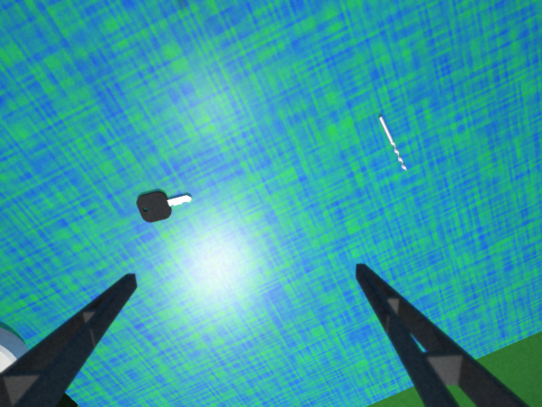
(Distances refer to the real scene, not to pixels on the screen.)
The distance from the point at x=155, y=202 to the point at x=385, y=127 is 22.4 centimetres.
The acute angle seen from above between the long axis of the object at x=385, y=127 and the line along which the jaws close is 60°.
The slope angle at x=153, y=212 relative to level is 0°.
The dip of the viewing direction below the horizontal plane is 67°.
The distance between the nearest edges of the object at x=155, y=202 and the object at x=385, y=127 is 18.8 centimetres.
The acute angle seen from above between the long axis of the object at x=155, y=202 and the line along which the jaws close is 11°.
